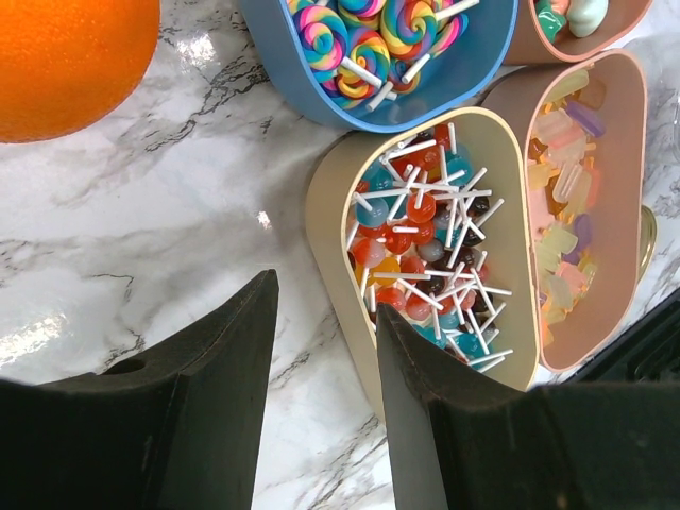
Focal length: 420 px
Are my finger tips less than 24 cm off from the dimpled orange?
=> Yes.
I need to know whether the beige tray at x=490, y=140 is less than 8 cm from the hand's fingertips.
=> No.
